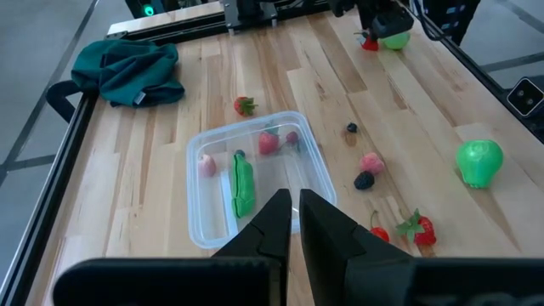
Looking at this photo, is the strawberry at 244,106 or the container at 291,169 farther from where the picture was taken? The strawberry.
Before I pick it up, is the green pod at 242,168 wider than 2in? No.
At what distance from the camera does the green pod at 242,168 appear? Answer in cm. 40.7cm.
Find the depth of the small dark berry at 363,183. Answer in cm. 37.6cm.
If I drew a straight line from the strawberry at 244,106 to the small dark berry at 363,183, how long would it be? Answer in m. 0.248m.
